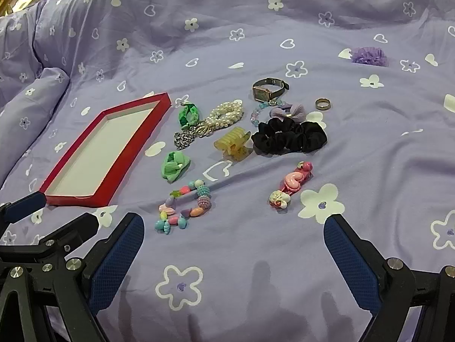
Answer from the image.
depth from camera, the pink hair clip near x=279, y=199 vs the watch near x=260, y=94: closer
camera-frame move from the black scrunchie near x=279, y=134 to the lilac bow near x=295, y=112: 3.1 centimeters right, 3.3 centimeters up and 3.5 centimeters forward
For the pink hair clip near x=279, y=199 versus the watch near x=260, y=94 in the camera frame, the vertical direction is down.
